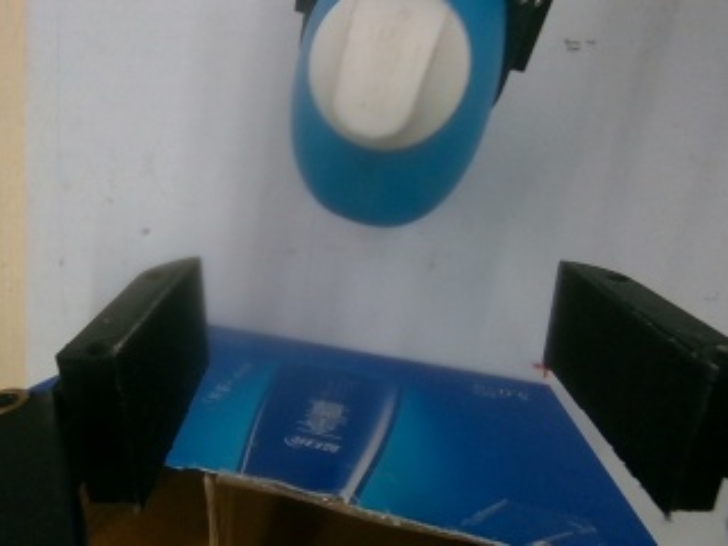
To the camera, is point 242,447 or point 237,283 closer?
point 242,447

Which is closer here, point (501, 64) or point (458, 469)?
point (501, 64)

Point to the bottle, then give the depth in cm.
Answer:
[399,108], 9.4 cm

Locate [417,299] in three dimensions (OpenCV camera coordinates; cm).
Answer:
(3.3, 1.6, 31.1)

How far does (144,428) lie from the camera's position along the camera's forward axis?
7.4 cm

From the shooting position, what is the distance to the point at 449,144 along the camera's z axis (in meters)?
0.122

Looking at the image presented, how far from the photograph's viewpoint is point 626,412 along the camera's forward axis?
8.5 cm

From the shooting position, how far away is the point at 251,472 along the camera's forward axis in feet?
0.551

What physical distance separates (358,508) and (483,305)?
176 millimetres

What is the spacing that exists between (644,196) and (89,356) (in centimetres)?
30.3

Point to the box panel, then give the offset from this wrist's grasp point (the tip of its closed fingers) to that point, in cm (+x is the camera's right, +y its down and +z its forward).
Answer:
(381,428), offset (0.6, 6.0, 10.3)

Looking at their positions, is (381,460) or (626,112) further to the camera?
(626,112)

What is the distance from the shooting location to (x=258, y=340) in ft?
1.017

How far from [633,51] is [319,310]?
0.231 m

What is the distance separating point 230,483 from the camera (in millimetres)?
165

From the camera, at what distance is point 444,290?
0.309 meters

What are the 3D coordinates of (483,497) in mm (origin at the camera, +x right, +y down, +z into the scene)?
(42, 79, 178)

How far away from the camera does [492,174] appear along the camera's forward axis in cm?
29.5
